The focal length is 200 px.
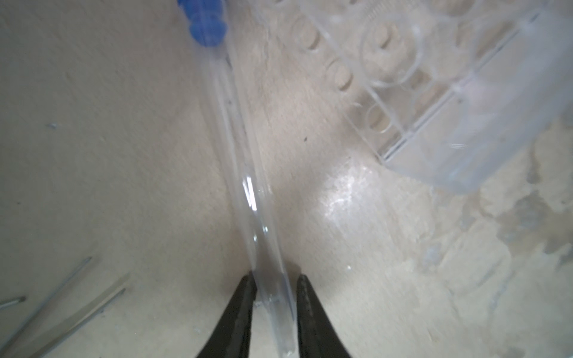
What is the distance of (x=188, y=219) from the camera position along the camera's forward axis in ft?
0.29

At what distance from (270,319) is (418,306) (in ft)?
0.25

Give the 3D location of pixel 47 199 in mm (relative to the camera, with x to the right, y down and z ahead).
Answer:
(-98, 11, 86)

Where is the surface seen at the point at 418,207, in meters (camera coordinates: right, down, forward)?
(0.065, 0.015, 0.091)

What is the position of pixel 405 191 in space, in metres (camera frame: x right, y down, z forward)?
(0.058, 0.008, 0.089)

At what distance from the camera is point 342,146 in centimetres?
8.4

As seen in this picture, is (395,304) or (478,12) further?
(395,304)

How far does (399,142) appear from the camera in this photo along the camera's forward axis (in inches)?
3.29

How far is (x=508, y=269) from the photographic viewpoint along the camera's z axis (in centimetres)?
9.9

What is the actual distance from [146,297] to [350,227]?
0.10m

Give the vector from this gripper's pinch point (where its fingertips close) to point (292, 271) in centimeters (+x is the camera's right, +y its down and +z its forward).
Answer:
(0.9, -0.6, 0.2)

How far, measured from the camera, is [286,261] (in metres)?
0.10

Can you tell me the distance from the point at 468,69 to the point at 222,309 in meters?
0.14

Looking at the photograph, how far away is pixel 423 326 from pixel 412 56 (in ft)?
0.40

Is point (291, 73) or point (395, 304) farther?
point (395, 304)

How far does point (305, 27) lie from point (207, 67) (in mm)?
39

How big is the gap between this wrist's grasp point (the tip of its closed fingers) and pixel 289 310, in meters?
0.02

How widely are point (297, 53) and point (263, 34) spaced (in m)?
0.01

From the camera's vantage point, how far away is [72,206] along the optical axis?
0.09 metres

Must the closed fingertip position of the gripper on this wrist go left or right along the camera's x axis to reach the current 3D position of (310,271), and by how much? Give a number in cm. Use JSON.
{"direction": "right", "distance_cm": 1.8}

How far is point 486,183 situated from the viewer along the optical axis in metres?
0.09

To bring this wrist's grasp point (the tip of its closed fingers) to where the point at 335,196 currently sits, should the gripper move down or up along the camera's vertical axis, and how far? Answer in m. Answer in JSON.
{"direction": "up", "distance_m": 0.041}

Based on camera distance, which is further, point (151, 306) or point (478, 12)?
point (151, 306)

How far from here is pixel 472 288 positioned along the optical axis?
0.10 meters

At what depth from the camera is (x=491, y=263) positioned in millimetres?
98
